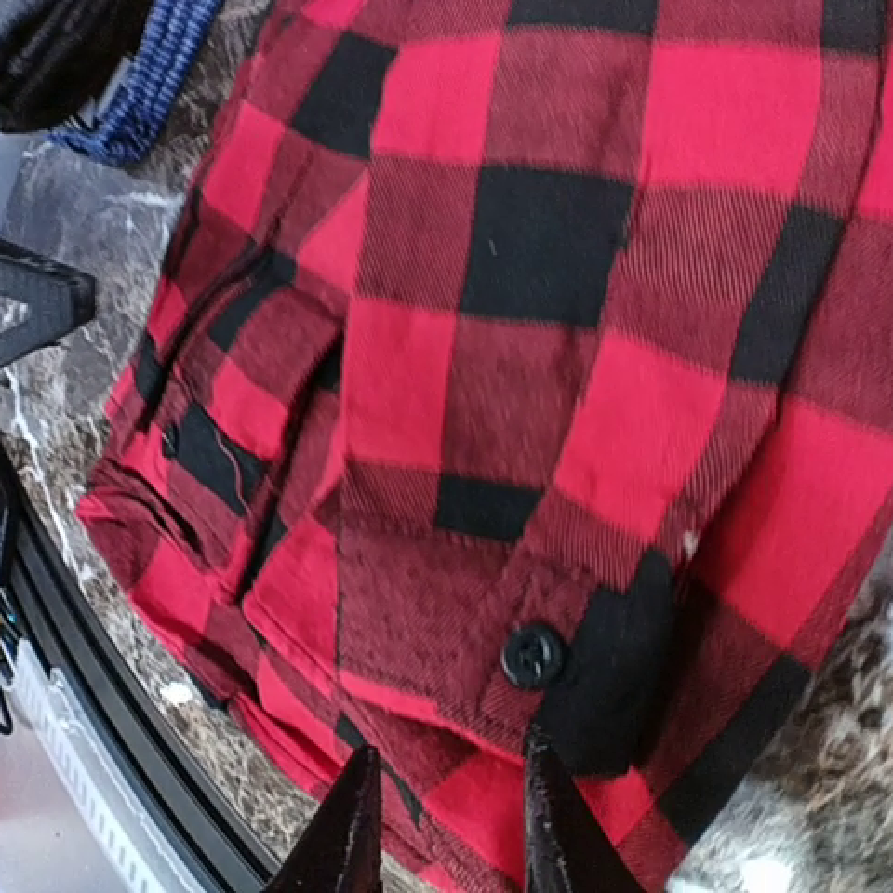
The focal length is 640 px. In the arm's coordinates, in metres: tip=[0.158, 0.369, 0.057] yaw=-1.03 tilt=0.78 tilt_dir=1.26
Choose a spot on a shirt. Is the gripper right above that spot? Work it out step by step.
Shirt: pixel (527, 386)
Going straight down, the gripper lands at: (518, 732)
Gap right in the picture ≈ -0.005 m
Gap up in the picture ≈ 0.069 m
Picture right, in the arm's axes = (cos(yaw), sin(yaw)) = (cos(-1.03), sin(-1.03)) = (0.515, -0.857)
Picture up, in the arm's axes = (-sin(yaw), cos(yaw)) = (0.857, 0.515)
Move = gap right × picture right + gap up × picture up = -0.005 × (0.515, -0.857) + 0.069 × (0.857, 0.515) = (0.057, 0.040) m
Target = tip + move = (0.158, 0.369) + (0.057, 0.040) = (0.215, 0.409) m
Distance to move = √(0.057² + 0.040²) = 0.070 m
Lined up (within 0.02 m)? 0.070 ≥ 0.02, so no
